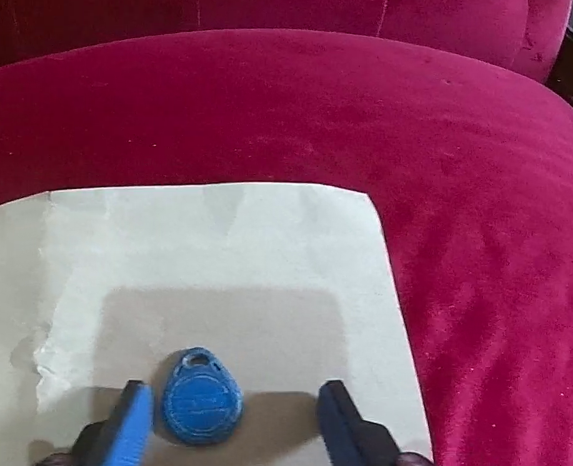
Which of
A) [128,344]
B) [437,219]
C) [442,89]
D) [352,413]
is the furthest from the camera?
[442,89]

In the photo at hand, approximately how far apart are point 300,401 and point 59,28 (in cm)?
37.1

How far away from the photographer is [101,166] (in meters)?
0.17

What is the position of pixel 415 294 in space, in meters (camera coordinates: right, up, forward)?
(0.054, -0.024, 0.153)

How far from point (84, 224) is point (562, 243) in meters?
0.25

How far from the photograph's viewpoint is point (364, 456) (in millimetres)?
76

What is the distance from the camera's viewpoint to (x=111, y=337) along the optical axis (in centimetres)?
12.0

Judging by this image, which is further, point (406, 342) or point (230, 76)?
point (230, 76)

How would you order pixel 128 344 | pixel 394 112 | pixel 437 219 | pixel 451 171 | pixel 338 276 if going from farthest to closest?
pixel 394 112 > pixel 451 171 > pixel 437 219 > pixel 338 276 > pixel 128 344

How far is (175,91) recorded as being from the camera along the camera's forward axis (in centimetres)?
22.3

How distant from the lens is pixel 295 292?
0.463 ft

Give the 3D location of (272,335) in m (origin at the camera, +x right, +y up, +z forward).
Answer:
(-0.005, -0.036, 0.131)

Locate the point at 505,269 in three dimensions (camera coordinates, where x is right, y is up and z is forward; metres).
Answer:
(0.110, -0.014, 0.170)

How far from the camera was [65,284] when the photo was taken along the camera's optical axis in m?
0.12

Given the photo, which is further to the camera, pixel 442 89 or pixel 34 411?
pixel 442 89

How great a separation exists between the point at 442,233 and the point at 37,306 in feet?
0.59

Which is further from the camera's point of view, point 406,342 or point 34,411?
point 406,342

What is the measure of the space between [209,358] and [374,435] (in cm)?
6.1

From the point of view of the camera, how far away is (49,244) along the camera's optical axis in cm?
12.9

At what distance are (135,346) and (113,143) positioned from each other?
11.7 centimetres

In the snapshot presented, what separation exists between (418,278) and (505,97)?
24.5 centimetres

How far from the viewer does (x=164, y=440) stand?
0.343 feet

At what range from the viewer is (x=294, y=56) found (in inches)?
10.58
